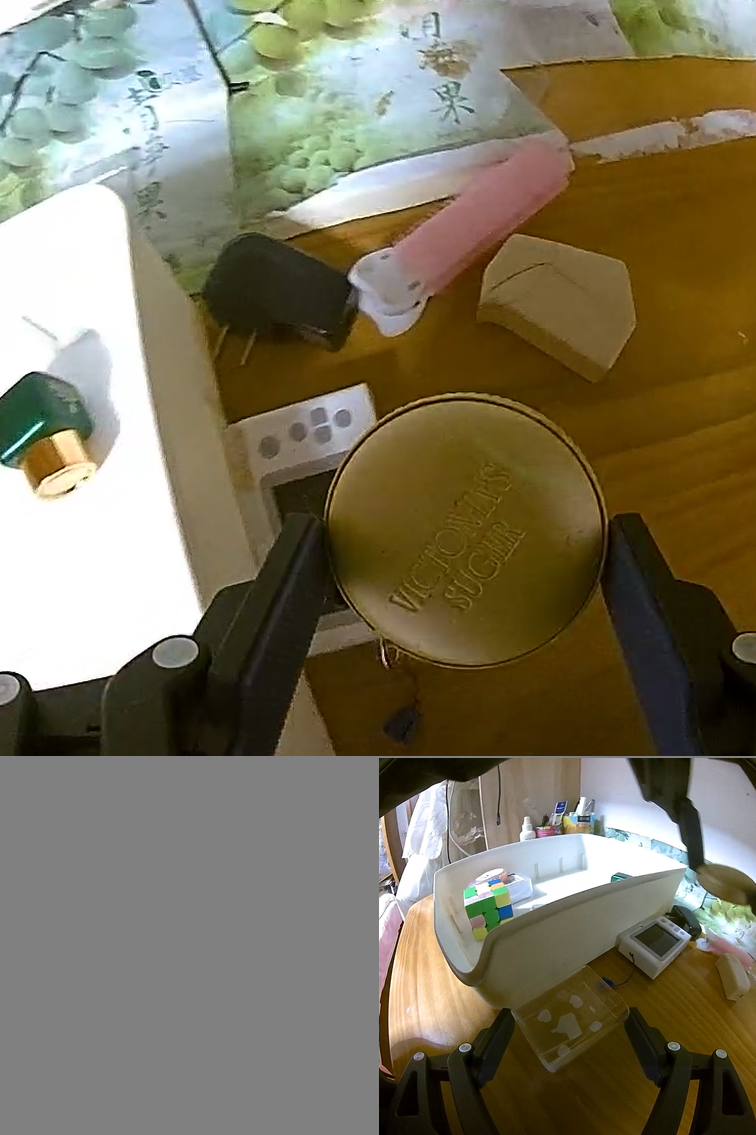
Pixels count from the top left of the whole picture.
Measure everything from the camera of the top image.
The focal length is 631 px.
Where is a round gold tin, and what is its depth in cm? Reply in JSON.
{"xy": [469, 502], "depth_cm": 10.9}
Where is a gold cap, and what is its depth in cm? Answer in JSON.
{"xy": [58, 466], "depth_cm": 20.8}
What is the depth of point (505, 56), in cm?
29.2
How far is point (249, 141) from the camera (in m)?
0.277
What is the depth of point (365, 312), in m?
0.255
